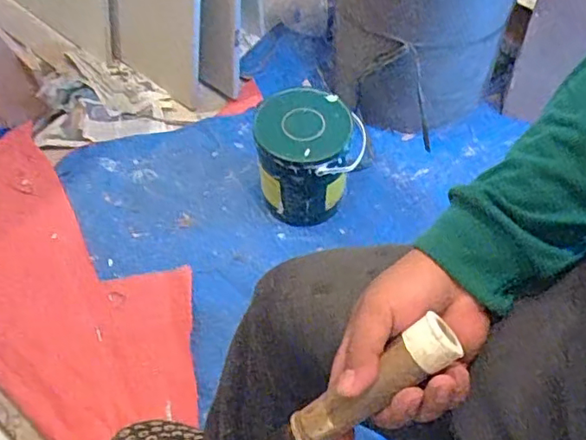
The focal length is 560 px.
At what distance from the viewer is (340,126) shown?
95.6cm

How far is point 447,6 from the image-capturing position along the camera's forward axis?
947 millimetres

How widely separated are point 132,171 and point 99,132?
0.475ft

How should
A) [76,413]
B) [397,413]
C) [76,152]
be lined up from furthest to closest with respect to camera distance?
[76,152] → [76,413] → [397,413]

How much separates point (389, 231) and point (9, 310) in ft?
2.32

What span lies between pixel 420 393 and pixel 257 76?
3.467ft

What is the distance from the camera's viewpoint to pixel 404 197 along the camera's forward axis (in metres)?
1.14

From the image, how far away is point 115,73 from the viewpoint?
1.34 metres

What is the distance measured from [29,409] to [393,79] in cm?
85.7

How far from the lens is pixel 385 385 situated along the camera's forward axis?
36.1 cm

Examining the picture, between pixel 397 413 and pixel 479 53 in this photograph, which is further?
pixel 479 53

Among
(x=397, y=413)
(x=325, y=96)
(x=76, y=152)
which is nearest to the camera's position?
(x=397, y=413)

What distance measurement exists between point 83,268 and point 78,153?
28.8 cm

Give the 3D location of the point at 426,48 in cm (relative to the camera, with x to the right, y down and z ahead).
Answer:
(24.7, -31.8, 101.3)

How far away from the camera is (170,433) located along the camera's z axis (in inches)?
33.70

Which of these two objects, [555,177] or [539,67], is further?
[539,67]

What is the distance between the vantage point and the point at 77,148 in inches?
48.40

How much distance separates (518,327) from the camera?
0.39 metres

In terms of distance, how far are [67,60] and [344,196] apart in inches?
30.93

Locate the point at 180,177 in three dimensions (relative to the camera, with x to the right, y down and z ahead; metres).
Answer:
(-0.232, -0.087, 1.174)

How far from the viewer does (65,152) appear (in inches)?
48.01

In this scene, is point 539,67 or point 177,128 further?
point 177,128

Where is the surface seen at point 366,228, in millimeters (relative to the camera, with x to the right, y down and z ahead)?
(149, 16, 1111)
